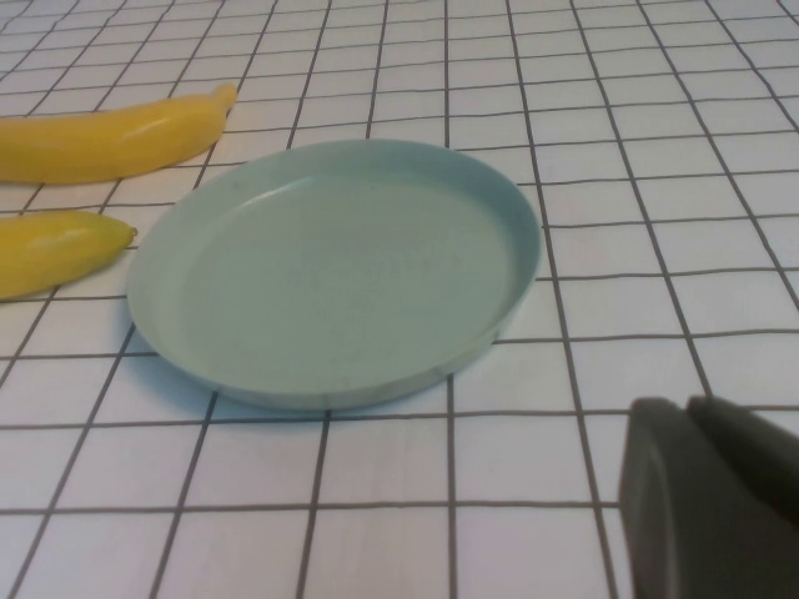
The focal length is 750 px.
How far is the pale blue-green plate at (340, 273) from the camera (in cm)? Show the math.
Real span: about 18.6 cm
Edges: (130, 275), (533, 275)
Apparent span = 533 - 130 = 403 px
Distance from the camera = focal length * real span / apparent span = 750 * 18.6 / 403 = 34.6 cm
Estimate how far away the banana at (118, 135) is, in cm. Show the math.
Real span: about 3.8 cm
Edges: (114, 111), (125, 177)
Apparent span = sqrt((125 - 114)^2 + (177 - 111)^2) = 67 px
Distance from the camera = focal length * real span / apparent span = 750 * 3.8 / 67 = 42.5 cm
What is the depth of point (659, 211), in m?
0.388
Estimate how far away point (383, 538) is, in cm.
25.9
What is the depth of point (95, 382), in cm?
33.1
